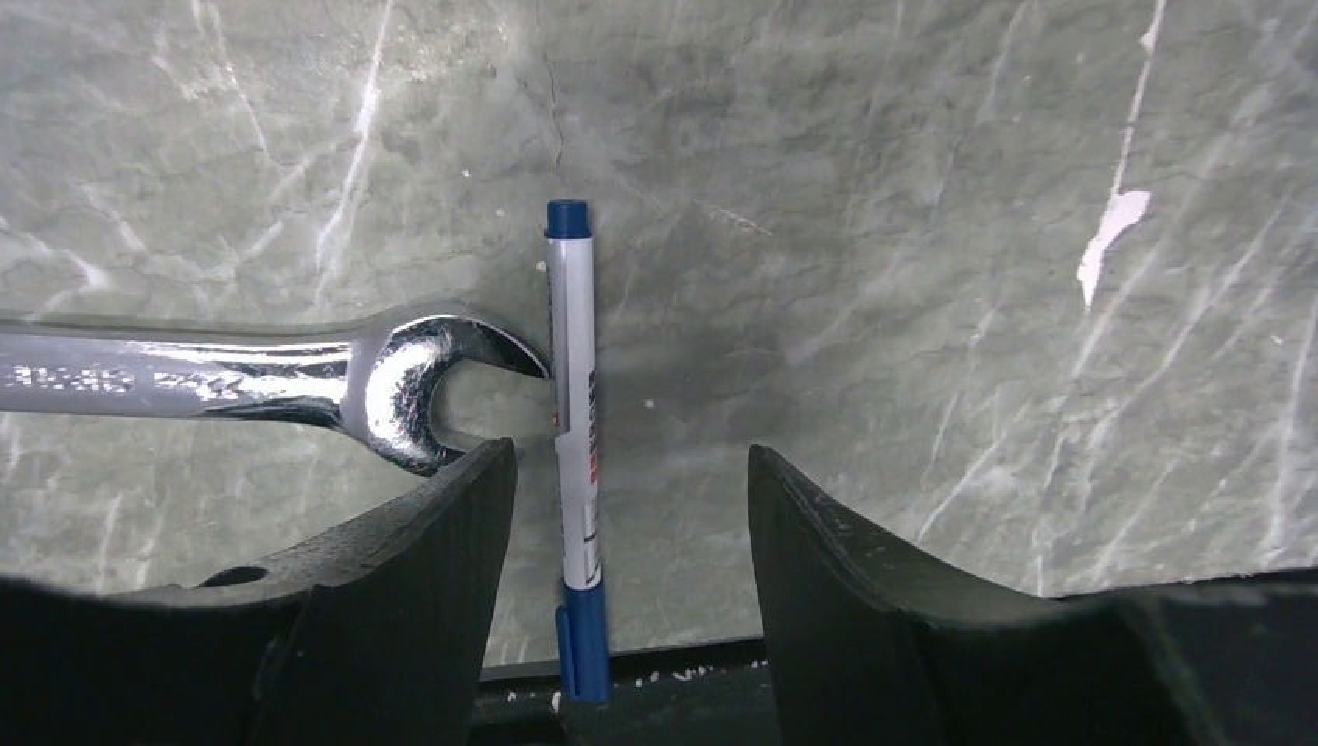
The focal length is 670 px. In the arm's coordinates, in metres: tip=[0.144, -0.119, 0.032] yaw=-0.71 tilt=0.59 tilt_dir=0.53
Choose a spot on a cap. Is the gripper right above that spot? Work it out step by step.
Cap: pixel (569, 224)
Where the gripper would land: (613, 413)
Offset right in the image ≈ -0.010 m
Offset up in the image ≈ 0.049 m
Image right, in the arm's axes = (cos(yaw), sin(yaw)) = (cos(-0.71), sin(-0.71)) = (0.758, -0.652)
Image up, in the arm's axes = (-sin(yaw), cos(yaw)) = (0.652, 0.758)
Move = offset right × image right + offset up × image up = -0.010 × (0.758, -0.652) + 0.049 × (0.652, 0.758) = (0.024, 0.044) m
Goal = tip + move = (0.144, -0.119) + (0.024, 0.044) = (0.168, -0.075) m
Length of the move = √(0.024² + 0.044²) = 0.050 m
Lined up (within 0.02 m)? 0.050 ≥ 0.02, so no
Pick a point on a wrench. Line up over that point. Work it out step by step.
Wrench: pixel (345, 376)
Where the gripper would land: (613, 413)
Offset right in the image ≈ -0.063 m
Offset up in the image ≈ 0.015 m
Image right, in the arm's axes = (cos(yaw), sin(yaw)) = (cos(-0.71), sin(-0.71)) = (0.758, -0.652)
Image up, in the arm's axes = (-sin(yaw), cos(yaw)) = (0.652, 0.758)
Move = offset right × image right + offset up × image up = -0.063 × (0.758, -0.652) + 0.015 × (0.652, 0.758) = (-0.038, 0.052) m
Goal = tip + move = (0.144, -0.119) + (-0.038, 0.052) = (0.106, -0.067) m
Length of the move = √((-0.038)² + 0.052²) = 0.064 m
Lined up before moving (within 0.02 m)? 0.064 ≥ 0.02, so no
